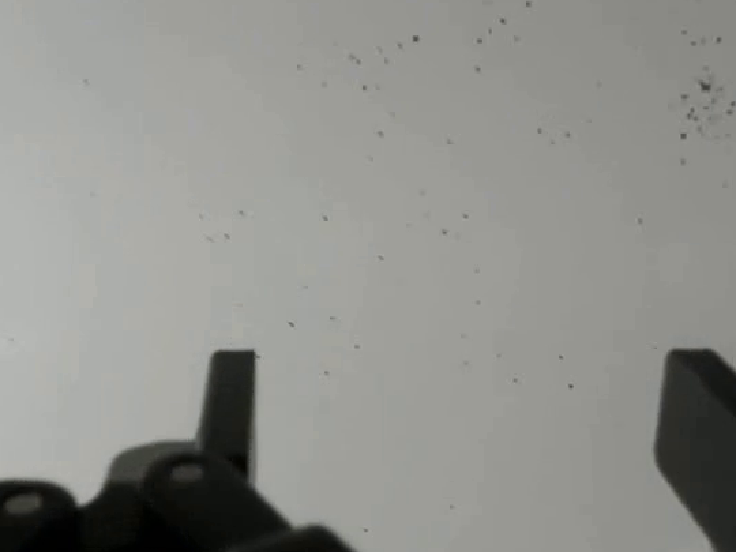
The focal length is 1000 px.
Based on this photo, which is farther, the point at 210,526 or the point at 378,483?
the point at 378,483

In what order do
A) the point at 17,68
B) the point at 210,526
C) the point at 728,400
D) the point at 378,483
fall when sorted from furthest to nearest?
the point at 378,483 > the point at 17,68 > the point at 728,400 > the point at 210,526

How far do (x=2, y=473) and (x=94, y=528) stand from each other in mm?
278

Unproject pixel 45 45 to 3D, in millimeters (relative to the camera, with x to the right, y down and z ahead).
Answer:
(-110, -79, 335)

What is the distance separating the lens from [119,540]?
4.49 inches

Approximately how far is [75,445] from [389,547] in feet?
0.409

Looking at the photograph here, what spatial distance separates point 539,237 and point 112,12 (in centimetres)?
16.7

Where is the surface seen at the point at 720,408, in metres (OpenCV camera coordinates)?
(0.050, 0.019, 0.148)

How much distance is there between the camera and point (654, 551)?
0.385 metres

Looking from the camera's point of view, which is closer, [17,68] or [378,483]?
[17,68]

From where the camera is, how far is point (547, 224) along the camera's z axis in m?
0.358

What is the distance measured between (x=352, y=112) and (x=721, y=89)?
4.90 inches

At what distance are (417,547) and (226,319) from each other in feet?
0.373

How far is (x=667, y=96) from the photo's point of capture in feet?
1.147

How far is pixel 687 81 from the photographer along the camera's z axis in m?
0.349

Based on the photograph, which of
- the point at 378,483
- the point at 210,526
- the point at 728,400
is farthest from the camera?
the point at 378,483

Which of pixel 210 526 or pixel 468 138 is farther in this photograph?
pixel 468 138

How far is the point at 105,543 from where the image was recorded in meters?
0.113

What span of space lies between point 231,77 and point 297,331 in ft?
0.307

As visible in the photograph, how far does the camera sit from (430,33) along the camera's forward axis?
34.1cm

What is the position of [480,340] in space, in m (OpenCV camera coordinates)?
(0.040, 0.023, 0.366)

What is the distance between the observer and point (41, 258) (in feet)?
1.151

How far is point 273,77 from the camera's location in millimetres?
342
